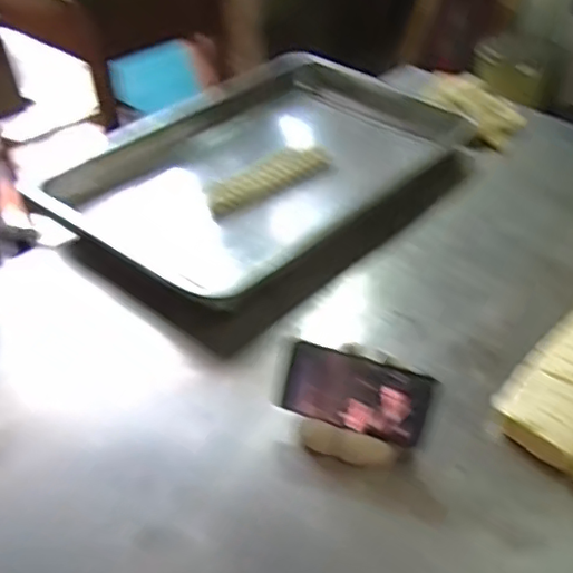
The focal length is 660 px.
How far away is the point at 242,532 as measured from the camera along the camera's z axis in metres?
0.61

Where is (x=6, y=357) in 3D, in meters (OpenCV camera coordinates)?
(-0.448, 0.126, 1.126)

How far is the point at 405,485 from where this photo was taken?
641 millimetres

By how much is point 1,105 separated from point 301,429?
171.4cm

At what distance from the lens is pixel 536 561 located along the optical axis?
56.3cm

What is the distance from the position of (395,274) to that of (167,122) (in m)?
0.52

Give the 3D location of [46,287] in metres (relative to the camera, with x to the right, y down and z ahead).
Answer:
(-0.353, 0.012, 1.050)

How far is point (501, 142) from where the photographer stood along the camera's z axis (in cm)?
122.3

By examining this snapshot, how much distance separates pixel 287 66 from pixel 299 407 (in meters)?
0.91

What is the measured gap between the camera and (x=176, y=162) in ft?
4.13

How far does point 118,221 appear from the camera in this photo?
119.0 centimetres

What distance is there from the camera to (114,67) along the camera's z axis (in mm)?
1847

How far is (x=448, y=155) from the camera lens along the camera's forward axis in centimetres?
109.1

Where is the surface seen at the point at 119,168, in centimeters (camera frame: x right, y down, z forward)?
(-26.8, -18.2, 118.2)

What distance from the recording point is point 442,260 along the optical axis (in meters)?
0.97

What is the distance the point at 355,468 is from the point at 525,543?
187 mm
